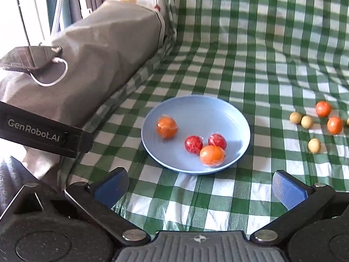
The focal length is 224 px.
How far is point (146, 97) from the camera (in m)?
0.51
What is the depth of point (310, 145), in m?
0.39
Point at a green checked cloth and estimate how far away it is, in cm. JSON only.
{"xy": [293, 37], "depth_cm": 64.7}
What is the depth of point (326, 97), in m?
0.50
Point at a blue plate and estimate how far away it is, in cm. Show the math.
Position in the image: (155, 115)
Edge pixels: (142, 123), (248, 146)
Apparent size = √((248 − 142)² + (146 − 123)²) = 108 px
Physical size ≈ 19.7 cm
Distance = focal length × physical size / apparent size = 224 × 19.7 / 108 = 40.9 cm
